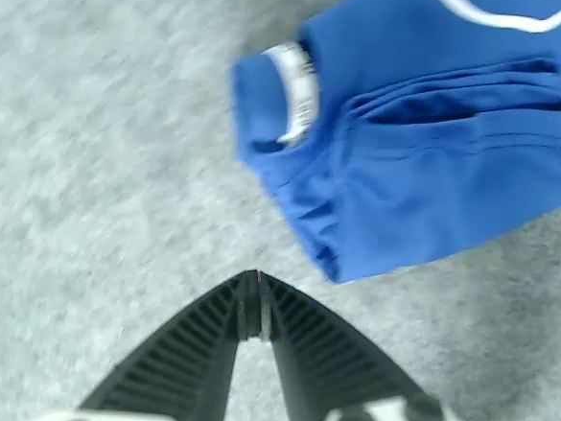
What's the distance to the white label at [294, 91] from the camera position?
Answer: 17.9 cm
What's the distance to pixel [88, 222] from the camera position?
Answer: 22.9 cm
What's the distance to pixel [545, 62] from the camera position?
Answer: 18.7 cm
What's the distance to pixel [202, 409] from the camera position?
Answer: 8.3 cm
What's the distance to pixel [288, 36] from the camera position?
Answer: 19.8 cm
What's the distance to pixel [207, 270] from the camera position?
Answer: 23.2 cm
